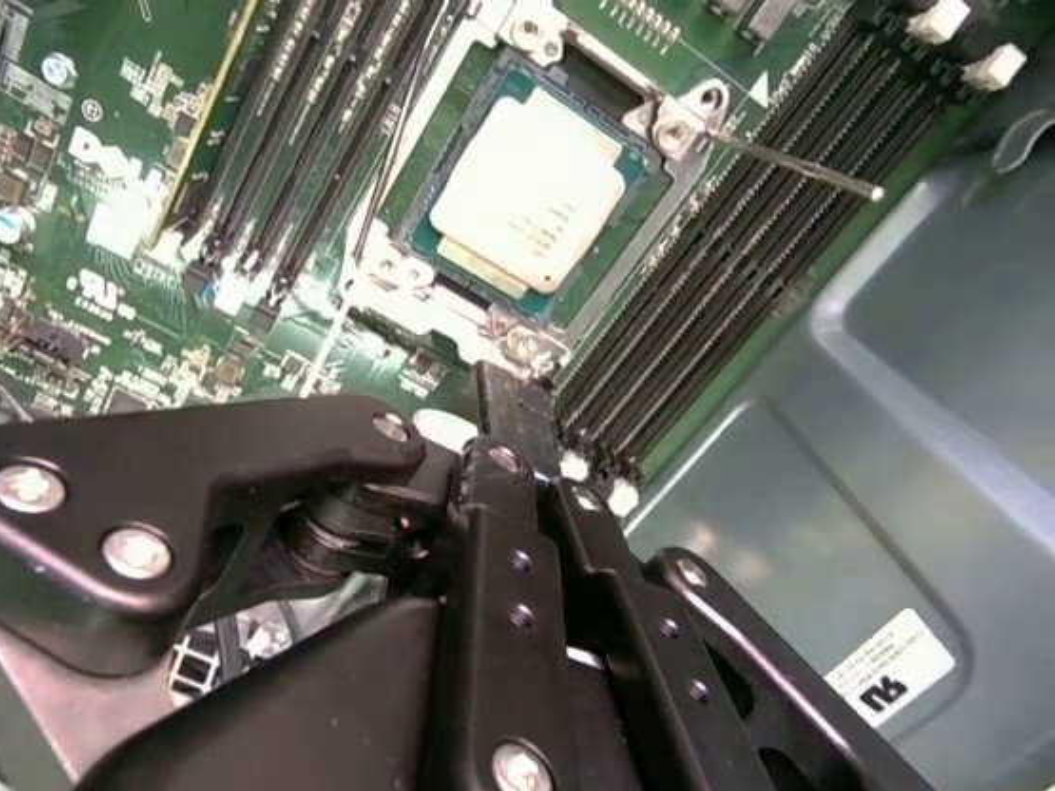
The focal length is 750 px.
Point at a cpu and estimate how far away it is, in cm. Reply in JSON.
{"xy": [533, 181], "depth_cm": 20.0}
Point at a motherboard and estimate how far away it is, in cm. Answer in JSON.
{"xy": [126, 229], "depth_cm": 21.3}
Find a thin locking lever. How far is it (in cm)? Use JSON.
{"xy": [789, 160], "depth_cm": 16.1}
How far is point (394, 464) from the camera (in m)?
0.112
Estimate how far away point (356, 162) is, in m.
0.203
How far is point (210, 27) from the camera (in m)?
0.188
